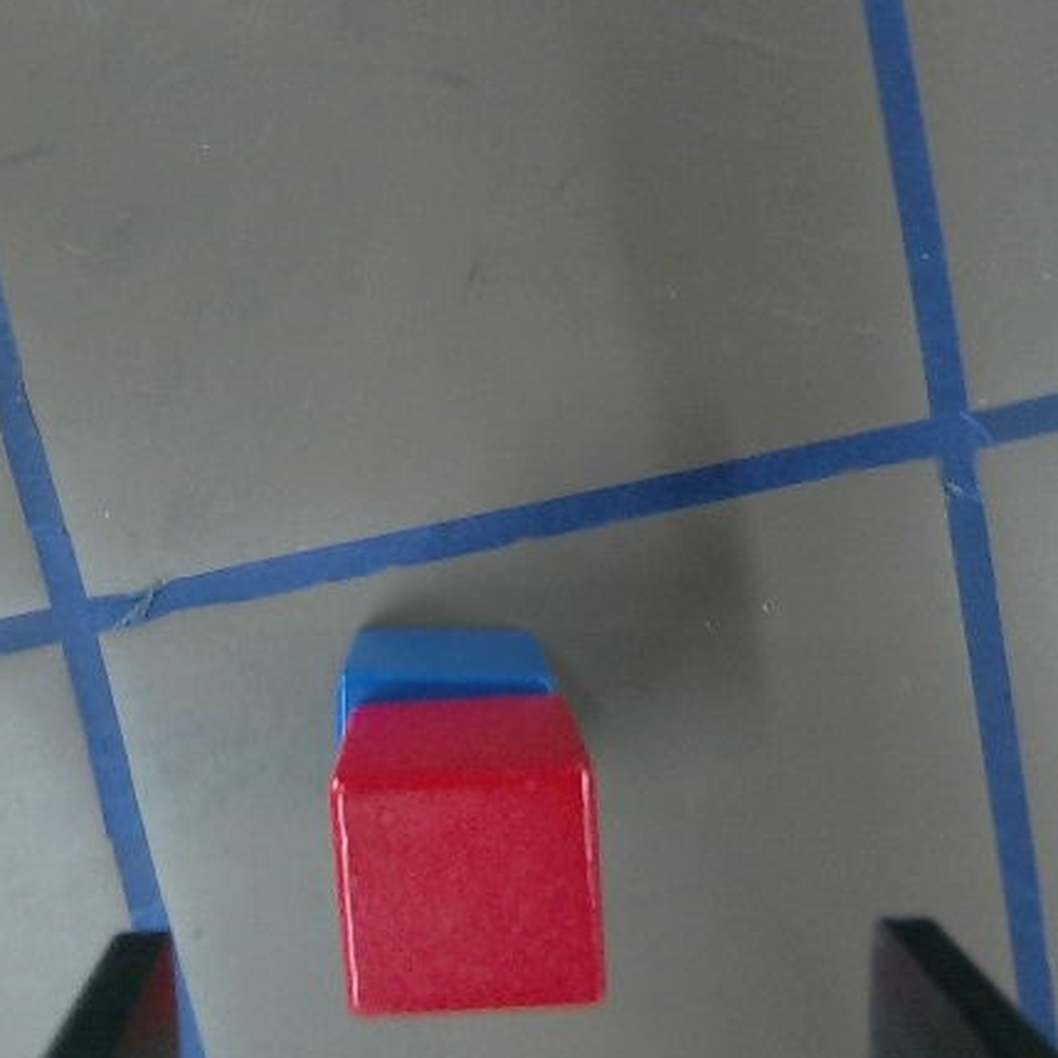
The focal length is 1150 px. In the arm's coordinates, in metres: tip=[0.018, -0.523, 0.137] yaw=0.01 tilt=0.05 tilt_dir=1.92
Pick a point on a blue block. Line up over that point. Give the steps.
Blue block: pixel (395, 662)
Spot straight below the gripper: (501, 829)
Error right in the image ≈ -0.023 m
Error up in the image ≈ 0.021 m
Image right, in the arm's axes = (cos(yaw), sin(yaw)) = (cos(0.01), sin(0.01)) = (1.000, 0.010)
Image up, in the arm's axes = (-sin(yaw), cos(yaw)) = (-0.010, 1.000)
Move = error right × image right + error up × image up = -0.023 × (1.000, 0.010) + 0.021 × (-0.010, 1.000) = (-0.023, 0.021) m
New position = tip + move = (0.018, -0.523) + (-0.023, 0.021) = (-0.005, -0.502) m
Distance to move = √((-0.023)² + 0.021²) = 0.031 m
Lined up before moving (within 0.02 m)? 0.031 ≥ 0.02, so no
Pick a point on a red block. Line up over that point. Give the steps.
Red block: pixel (467, 857)
Spot straight below the gripper: (501, 829)
Error right in the image ≈ -0.006 m
Error up in the image ≈ -0.006 m
Image right, in the arm's axes = (cos(yaw), sin(yaw)) = (cos(0.01), sin(0.01)) = (1.000, 0.010)
Image up, in the arm's axes = (-sin(yaw), cos(yaw)) = (-0.010, 1.000)
Move = error right × image right + error up × image up = -0.006 × (1.000, 0.010) + (-0.006) × (-0.010, 1.000) = (-0.006, -0.006) m
New position = tip + move = (0.018, -0.523) + (-0.006, -0.006) = (0.012, -0.529) m
Distance to move = √((-0.006)² + (-0.006)²) = 0.008 m
Lined up before moving (within 0.02 m)? 0.008 < 0.02, so yes
